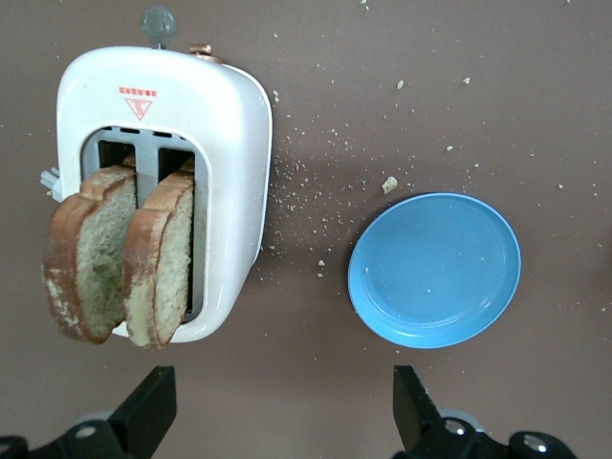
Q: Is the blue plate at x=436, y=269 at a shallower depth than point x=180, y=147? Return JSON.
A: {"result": false}
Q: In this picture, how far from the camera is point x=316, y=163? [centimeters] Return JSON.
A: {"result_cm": 41.1}
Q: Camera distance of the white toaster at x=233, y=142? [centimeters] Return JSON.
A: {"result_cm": 25.3}
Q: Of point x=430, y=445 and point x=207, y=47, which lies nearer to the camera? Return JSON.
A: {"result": "point x=430, y=445"}
